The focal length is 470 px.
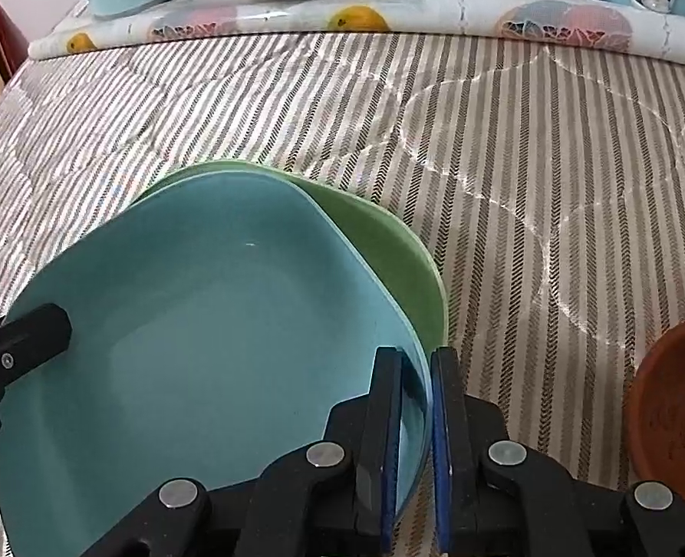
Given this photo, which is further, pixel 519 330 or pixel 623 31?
pixel 623 31

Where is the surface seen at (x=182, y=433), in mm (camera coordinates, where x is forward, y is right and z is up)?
(160, -60, -57)

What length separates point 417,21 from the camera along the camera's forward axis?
24.5cm

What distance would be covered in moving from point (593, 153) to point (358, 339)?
14.6 cm

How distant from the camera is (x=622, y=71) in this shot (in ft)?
0.713

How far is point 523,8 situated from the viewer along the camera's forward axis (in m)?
0.221

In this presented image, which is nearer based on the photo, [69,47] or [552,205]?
[552,205]

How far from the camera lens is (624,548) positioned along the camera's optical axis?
59 mm

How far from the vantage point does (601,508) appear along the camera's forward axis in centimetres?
6.5

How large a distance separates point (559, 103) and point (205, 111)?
0.657ft

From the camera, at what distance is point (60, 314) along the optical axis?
16.0 centimetres

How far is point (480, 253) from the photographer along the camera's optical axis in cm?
18.6

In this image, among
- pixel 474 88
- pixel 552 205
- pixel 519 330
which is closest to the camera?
pixel 519 330

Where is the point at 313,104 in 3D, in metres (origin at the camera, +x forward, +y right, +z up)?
(0.242, -0.017, 0.092)

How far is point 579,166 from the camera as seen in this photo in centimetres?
19.5

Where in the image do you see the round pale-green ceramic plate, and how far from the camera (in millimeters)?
[397, 248], 155 millimeters

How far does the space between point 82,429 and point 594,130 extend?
267 millimetres

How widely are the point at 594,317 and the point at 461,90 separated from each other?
5.39 inches
